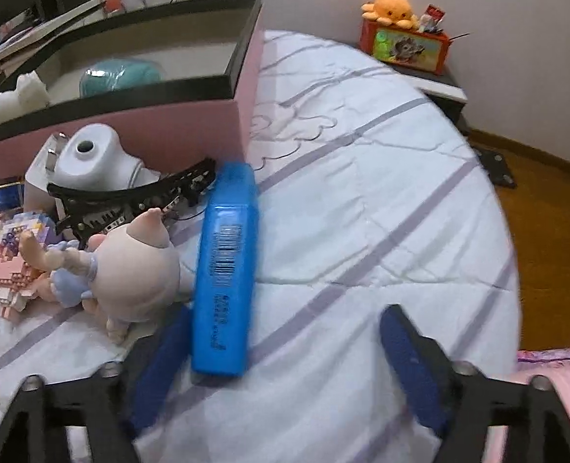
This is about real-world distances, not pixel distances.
| point-to-point distance the spot at pixel 260,266–the spot at pixel 163,386 | 67 mm |
| proximity winner the spot at pixel 163,386 vs the spot at pixel 384,139 | the spot at pixel 163,386 |
| depth offset the spot at pixel 260,266 relative to the spot at pixel 103,418 | 80 mm |
| farther from viewpoint the spot at pixel 123,375 vs the spot at pixel 275,294 | the spot at pixel 275,294 |
| distance camera to the spot at pixel 157,376 | 77 mm |
| distance between the spot at pixel 275,294 and the spot at pixel 123,375 | 71 mm |
| true distance the spot at pixel 103,418 to the spot at pixel 384,139 | 200 mm |
